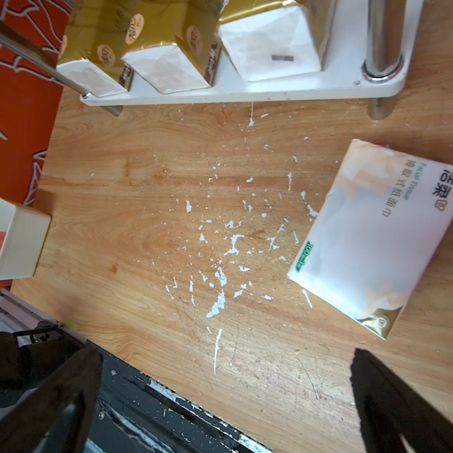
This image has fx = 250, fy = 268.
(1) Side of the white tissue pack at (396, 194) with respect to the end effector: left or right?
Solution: Right
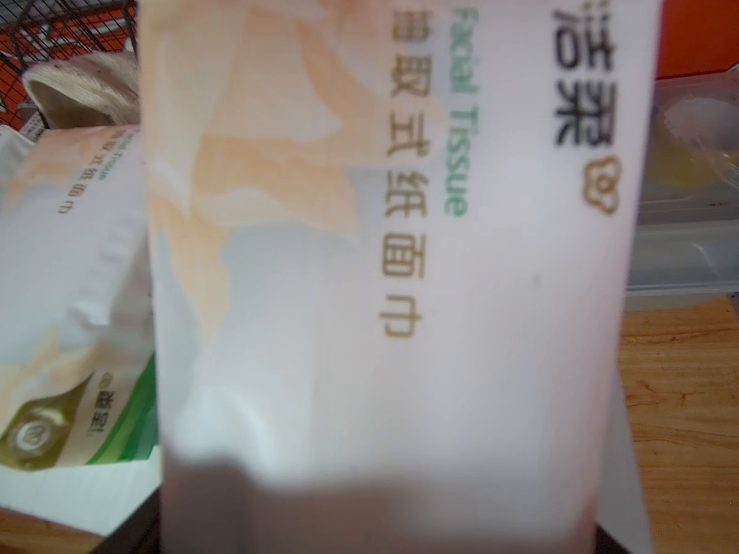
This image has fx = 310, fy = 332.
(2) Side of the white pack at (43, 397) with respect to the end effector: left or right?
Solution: Left
